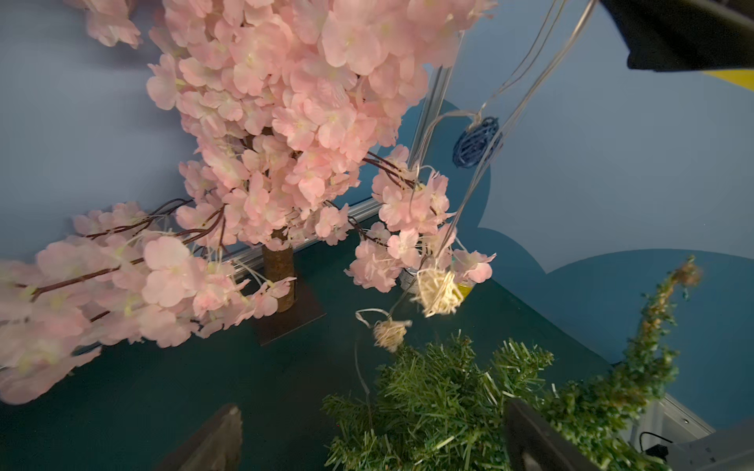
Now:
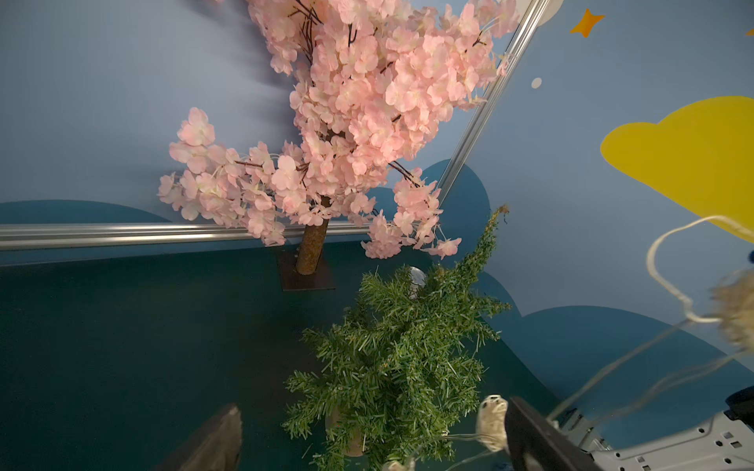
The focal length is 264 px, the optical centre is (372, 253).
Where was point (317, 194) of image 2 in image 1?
[260, 234]
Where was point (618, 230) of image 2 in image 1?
[669, 152]
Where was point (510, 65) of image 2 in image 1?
out of view
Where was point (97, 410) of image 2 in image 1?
out of view
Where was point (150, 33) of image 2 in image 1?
out of view
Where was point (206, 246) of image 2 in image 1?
hidden
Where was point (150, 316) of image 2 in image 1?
[82, 467]
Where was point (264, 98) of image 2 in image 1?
[120, 95]
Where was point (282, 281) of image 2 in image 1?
[255, 333]
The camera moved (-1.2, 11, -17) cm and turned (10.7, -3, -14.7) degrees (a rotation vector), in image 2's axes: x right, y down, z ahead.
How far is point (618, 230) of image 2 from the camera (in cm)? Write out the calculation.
Match in image 1: (669, 152)
Lens distortion: small
With the camera's turn undone = (669, 152) rotated by (-10.7, 3, 14.7) degrees = (704, 282)
Disparity in x = 704 − 618 = 86 px
Pixels from centre = 704 − 372 = 332 px
Depth = (focal length × move right − pixels from centre × move ahead) / disparity = (264 × (-1.2) − 332 × (-17)) / 86 = (-316.8 − (-5644)) / 86 = 5327.2 / 86 = 61.9 cm
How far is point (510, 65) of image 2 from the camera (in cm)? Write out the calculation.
Match in image 1: out of view, so can't triangulate
Depth ≈ 72.8 cm
